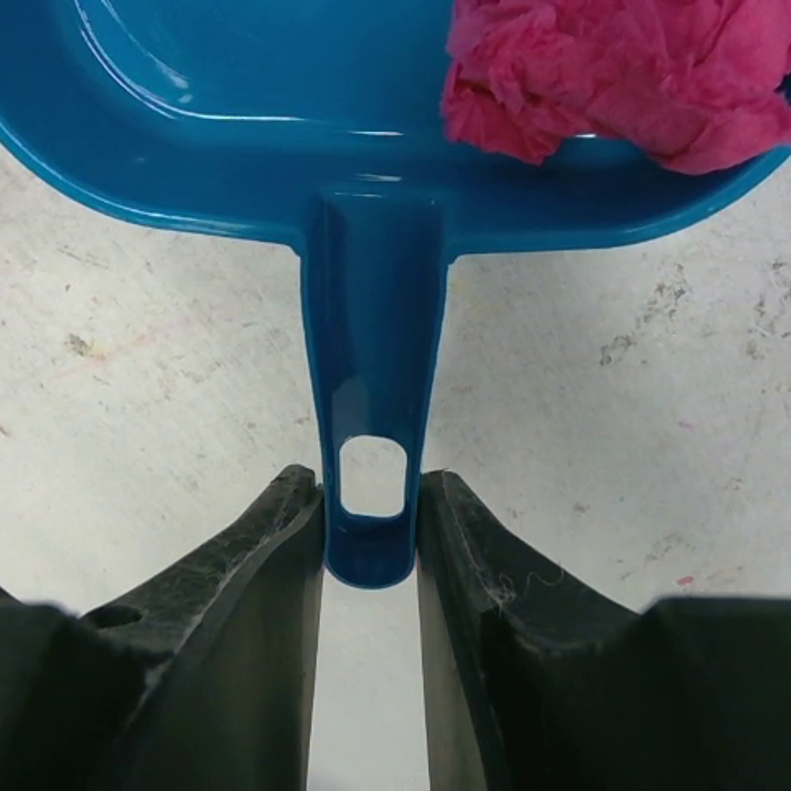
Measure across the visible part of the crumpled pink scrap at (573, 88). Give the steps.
Physical span ≈ 4.0 cm
Endpoints: (444, 88), (780, 88)
Span in pixels = 780 − 444 = 336 px
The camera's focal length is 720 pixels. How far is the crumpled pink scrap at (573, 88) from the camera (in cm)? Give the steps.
Distance = focal length × physical span / span in pixels = 720 × 4.0 / 336 = 8.6 cm
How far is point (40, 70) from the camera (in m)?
0.100
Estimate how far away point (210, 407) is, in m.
0.204
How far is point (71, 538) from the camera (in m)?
0.238
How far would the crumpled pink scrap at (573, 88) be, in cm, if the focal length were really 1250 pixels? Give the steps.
Distance = focal length × physical span / span in pixels = 1250 × 4.0 / 336 = 14.9 cm
